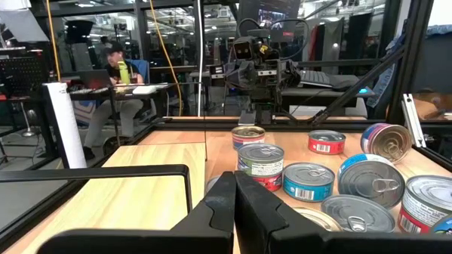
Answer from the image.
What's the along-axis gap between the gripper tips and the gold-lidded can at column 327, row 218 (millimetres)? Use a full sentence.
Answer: The gripper's remaining advance to be level with the gold-lidded can at column 327, row 218 is 152 millimetres.
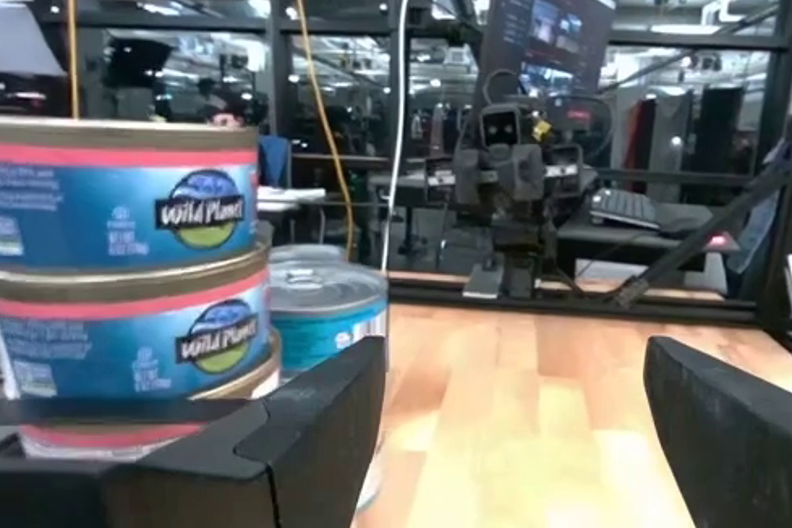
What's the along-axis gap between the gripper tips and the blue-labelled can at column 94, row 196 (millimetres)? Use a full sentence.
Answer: The gripper's remaining advance to be level with the blue-labelled can at column 94, row 196 is 41 millimetres.
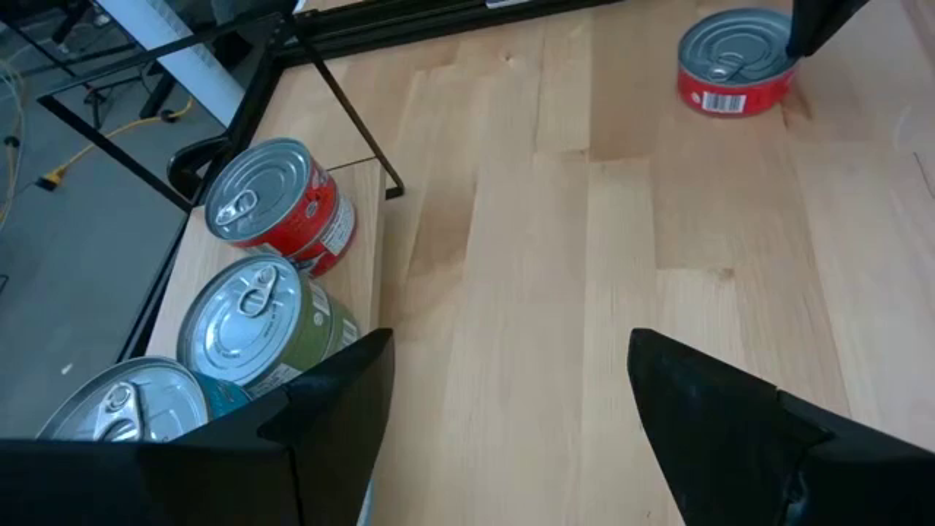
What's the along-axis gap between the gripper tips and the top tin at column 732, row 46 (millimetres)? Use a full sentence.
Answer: The gripper's remaining advance to be level with the top tin at column 732, row 46 is 296 millimetres.
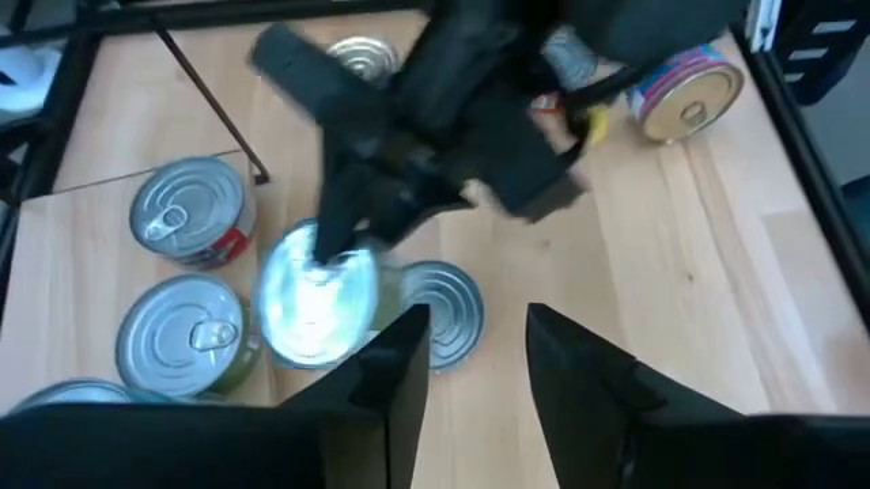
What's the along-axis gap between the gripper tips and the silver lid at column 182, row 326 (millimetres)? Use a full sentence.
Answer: The gripper's remaining advance to be level with the silver lid at column 182, row 326 is 156 millimetres.
